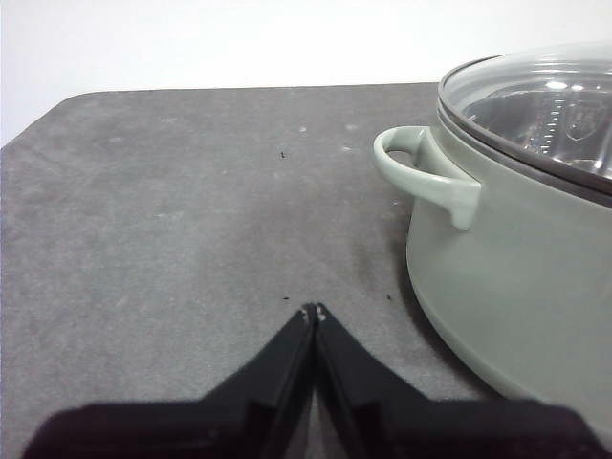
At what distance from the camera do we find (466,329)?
22.8 centimetres

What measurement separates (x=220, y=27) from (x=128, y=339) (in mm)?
572

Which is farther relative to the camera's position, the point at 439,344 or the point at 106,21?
the point at 106,21

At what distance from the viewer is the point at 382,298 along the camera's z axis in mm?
309

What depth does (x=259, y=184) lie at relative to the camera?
1.480 ft

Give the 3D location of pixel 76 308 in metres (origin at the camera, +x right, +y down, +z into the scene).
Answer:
(-0.164, 0.054, 0.303)

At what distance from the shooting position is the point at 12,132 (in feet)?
2.405

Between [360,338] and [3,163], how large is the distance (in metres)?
0.466

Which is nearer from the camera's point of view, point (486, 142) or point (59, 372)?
point (486, 142)

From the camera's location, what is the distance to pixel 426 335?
280 millimetres

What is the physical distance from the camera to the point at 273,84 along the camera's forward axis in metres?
0.747

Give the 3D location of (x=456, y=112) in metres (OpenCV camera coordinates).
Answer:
(0.070, -0.058, 0.213)

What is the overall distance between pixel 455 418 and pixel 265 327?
0.793 feet

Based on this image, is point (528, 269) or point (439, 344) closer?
point (528, 269)

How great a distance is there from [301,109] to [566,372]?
527 millimetres

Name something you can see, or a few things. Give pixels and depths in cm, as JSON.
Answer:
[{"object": "steamer", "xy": [516, 277], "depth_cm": 18.9}]

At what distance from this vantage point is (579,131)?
32.2 cm

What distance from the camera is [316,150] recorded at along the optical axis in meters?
0.519
